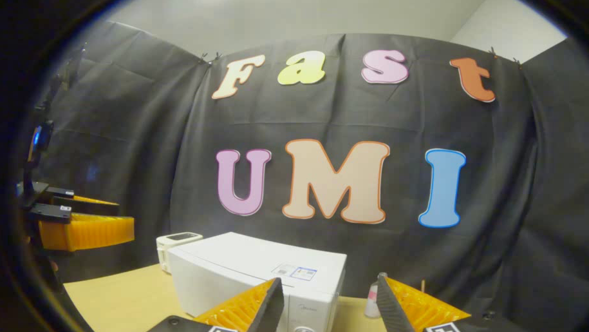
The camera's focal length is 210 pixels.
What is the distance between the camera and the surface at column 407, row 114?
roughly 65 cm
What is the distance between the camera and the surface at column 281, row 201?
roughly 77 cm
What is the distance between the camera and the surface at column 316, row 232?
roughly 71 cm
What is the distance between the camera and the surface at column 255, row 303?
roughly 10 cm
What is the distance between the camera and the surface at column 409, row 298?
roughly 9 cm
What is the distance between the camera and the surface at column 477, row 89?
roughly 54 cm
